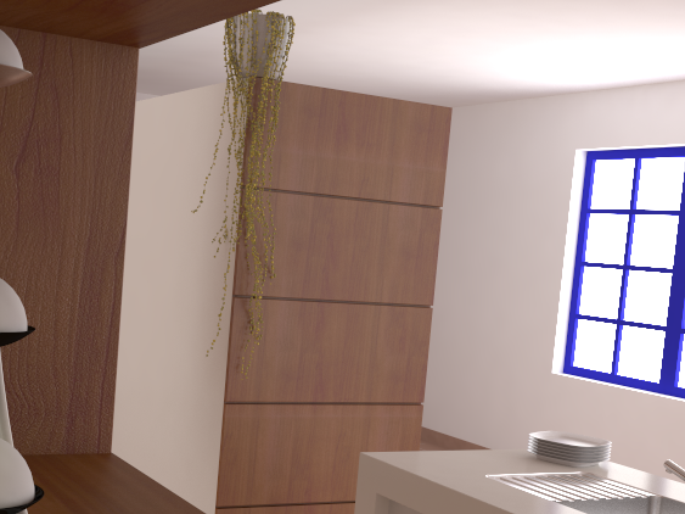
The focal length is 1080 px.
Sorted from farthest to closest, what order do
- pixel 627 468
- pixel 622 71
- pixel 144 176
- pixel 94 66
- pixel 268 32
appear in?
pixel 622 71 → pixel 144 176 → pixel 268 32 → pixel 627 468 → pixel 94 66

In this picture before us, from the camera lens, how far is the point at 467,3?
4.81 m

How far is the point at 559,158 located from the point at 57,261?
673 cm

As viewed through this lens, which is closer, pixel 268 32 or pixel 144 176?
pixel 268 32

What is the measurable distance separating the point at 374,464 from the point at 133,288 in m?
2.05

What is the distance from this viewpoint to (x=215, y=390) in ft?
13.3

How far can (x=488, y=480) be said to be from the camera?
9.92 ft

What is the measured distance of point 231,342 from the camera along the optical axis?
3.97m

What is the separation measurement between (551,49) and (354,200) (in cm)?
200

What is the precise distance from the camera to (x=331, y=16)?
5.27 metres

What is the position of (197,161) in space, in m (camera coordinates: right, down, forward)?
(-0.58, -0.38, 4.34)

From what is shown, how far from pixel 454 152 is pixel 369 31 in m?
2.70

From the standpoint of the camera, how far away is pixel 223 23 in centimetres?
562

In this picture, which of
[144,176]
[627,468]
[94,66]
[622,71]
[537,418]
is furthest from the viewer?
[537,418]

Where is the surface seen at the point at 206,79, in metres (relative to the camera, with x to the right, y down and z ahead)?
(-0.96, -1.24, 7.67)

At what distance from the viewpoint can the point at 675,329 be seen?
638cm

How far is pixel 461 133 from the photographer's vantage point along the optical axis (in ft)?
26.6

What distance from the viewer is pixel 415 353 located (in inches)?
173

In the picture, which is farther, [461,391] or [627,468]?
[461,391]

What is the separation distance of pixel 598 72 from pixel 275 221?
2950mm

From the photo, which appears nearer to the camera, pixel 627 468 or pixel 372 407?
pixel 627 468

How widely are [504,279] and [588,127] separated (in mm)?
1192

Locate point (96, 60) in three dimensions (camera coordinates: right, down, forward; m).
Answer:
(-0.16, -0.12, 0.68)
